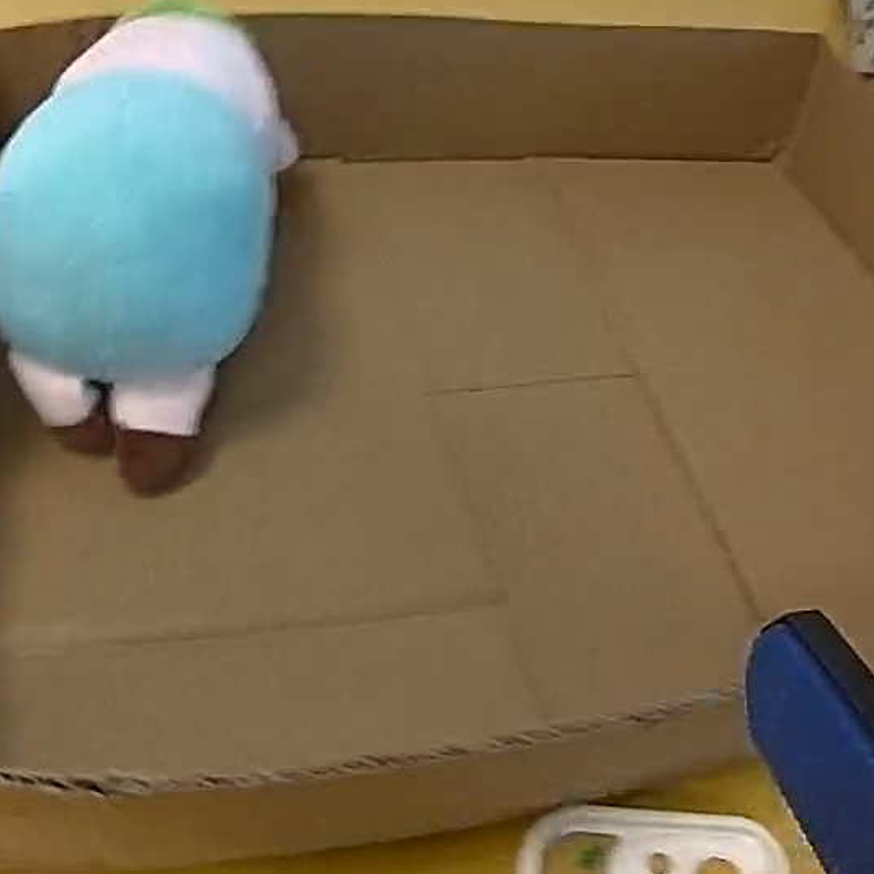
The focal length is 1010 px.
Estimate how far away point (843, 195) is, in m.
0.49
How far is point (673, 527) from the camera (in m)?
0.33
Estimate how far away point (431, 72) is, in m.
0.47
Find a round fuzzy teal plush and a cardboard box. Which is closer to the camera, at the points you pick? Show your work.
Round fuzzy teal plush: pixel (128, 203), depth: about 28.8 cm
Cardboard box: pixel (629, 351), depth: about 40.1 cm
Comparison: 28.8 < 40.1
Closer to the camera: round fuzzy teal plush
